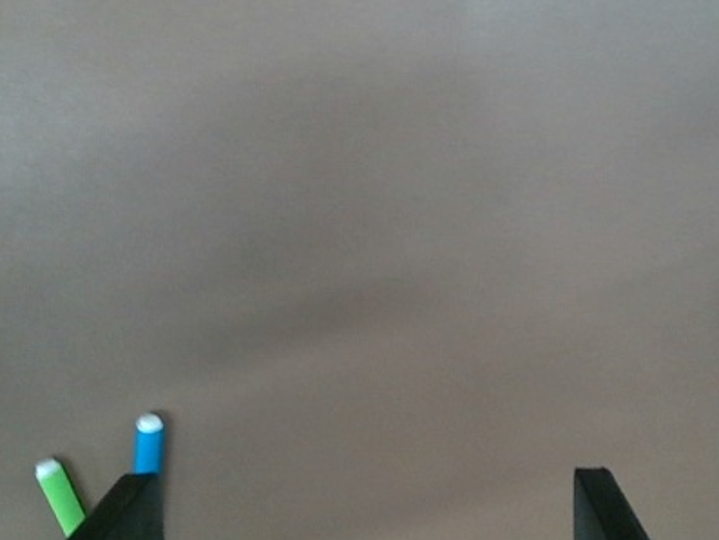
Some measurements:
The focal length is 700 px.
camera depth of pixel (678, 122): 372 mm.
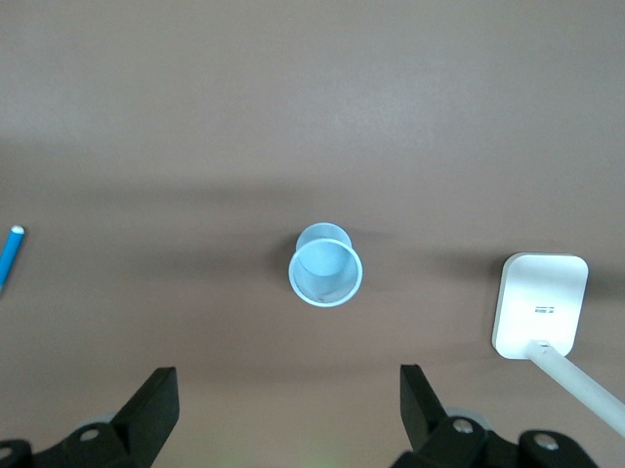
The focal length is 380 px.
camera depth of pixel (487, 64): 488 mm.
